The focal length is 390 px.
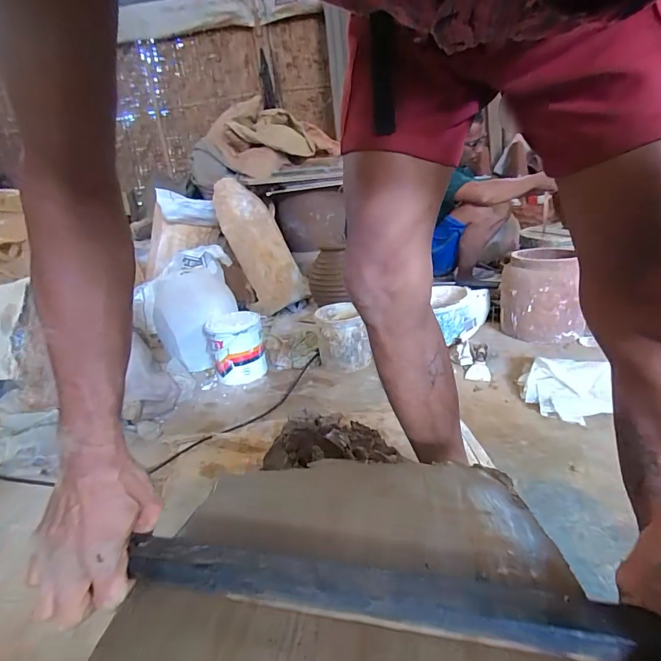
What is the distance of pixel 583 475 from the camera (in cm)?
74.5

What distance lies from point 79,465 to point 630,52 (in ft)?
1.969

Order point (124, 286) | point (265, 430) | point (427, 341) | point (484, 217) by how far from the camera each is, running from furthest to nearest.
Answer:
point (484, 217) > point (265, 430) > point (427, 341) > point (124, 286)

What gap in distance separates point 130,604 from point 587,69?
0.625 metres

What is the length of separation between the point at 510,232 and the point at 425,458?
1.872m

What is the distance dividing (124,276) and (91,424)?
13.7 centimetres

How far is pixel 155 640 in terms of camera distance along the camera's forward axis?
0.291 metres

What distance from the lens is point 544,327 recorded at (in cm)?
125.4

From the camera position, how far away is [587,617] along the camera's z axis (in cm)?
27.0

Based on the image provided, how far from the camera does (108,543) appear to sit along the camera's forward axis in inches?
12.49

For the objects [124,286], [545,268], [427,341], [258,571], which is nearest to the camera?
[258,571]

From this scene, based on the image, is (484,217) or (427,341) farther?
(484,217)

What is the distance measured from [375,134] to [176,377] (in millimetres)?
1015

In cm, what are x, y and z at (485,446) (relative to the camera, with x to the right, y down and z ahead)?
(34.0, 25.4, 84.2)

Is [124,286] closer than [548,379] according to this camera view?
Yes

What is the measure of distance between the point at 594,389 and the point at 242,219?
154.2cm

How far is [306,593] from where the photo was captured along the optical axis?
30.1 cm

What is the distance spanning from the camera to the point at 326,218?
6.722 feet

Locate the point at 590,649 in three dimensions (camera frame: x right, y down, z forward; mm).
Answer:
(176, 216, 261)

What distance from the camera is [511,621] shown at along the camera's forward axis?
27.0 centimetres

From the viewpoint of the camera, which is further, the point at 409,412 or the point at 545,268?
the point at 545,268

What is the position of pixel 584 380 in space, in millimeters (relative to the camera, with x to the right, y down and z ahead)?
(645, 126, 979)

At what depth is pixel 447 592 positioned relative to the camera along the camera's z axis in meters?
0.296
